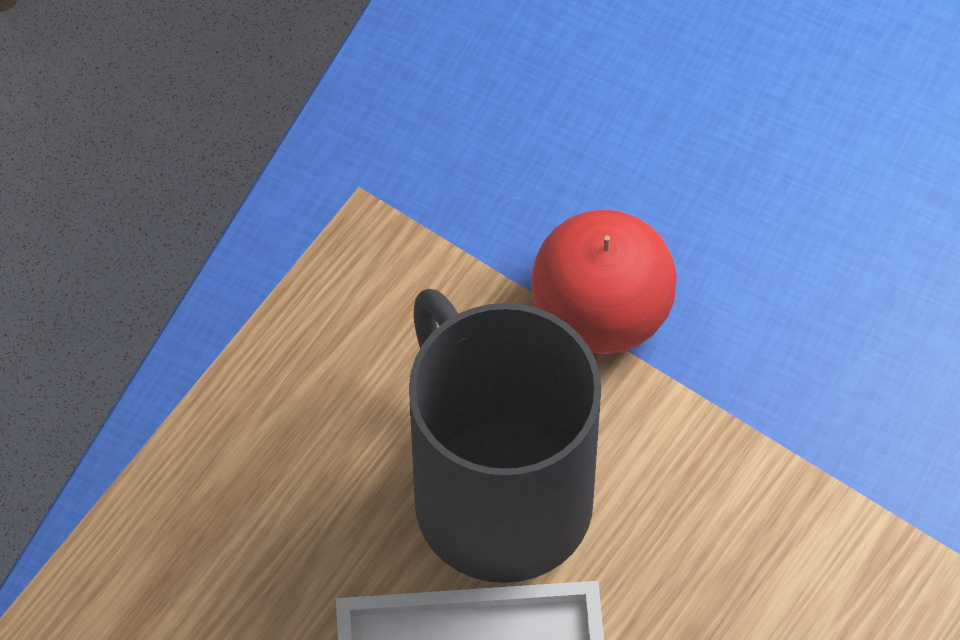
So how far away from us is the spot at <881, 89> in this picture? approx. 1.52 meters
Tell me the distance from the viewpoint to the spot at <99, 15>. approx. 2.49 meters
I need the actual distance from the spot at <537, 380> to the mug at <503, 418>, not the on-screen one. approx. 0.05 meters
